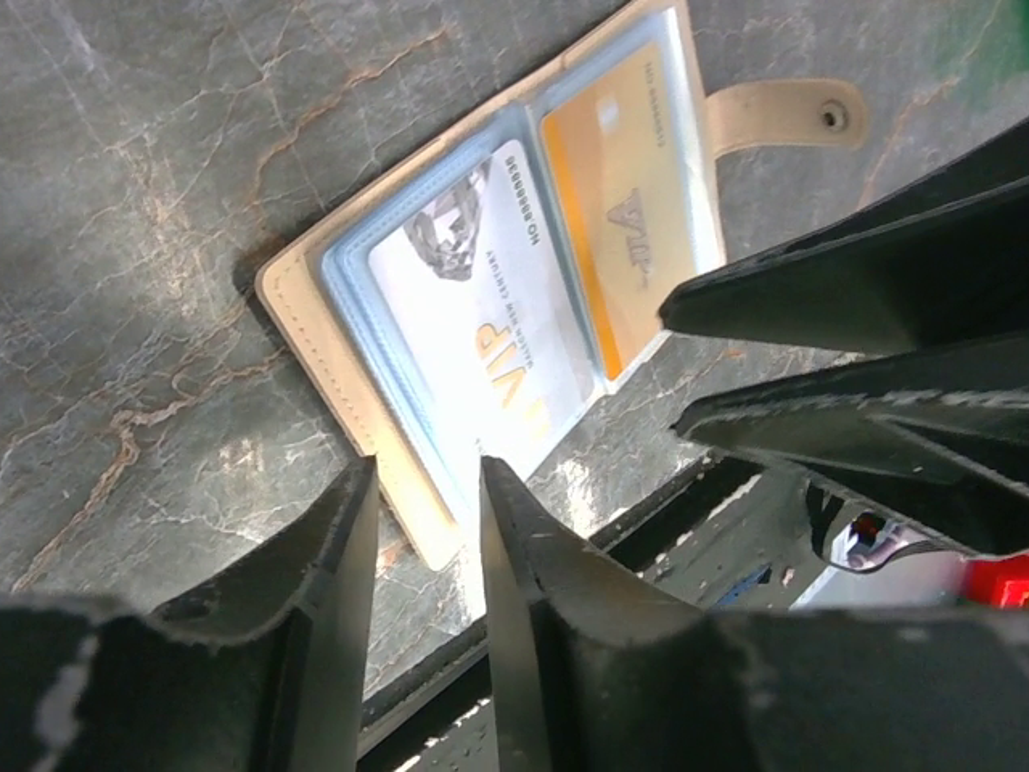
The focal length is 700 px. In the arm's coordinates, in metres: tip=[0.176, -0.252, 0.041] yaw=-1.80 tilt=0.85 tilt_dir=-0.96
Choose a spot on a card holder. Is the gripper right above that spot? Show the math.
Card holder: at (399, 298)
Where the gripper would land: (352, 435)
Gap right in the picture ≈ 0.010 m
Gap up in the picture ≈ 0.034 m
Picture right, in the arm's axes = (cos(yaw), sin(yaw)) = (cos(-1.80), sin(-1.80)) = (-0.227, -0.974)
Picture up, in the arm's axes = (-sin(yaw), cos(yaw)) = (0.974, -0.227)
Move = gap right · picture right + gap up · picture up = 0.010 · (-0.227, -0.974) + 0.034 · (0.974, -0.227) = (0.031, -0.017) m
New position = tip + move = (0.176, -0.252) + (0.031, -0.017) = (0.207, -0.269) m
Distance to move = √(0.031² + (-0.017)²) = 0.035 m
Lined up (within 0.02 m)? 0.035 ≥ 0.02, so no
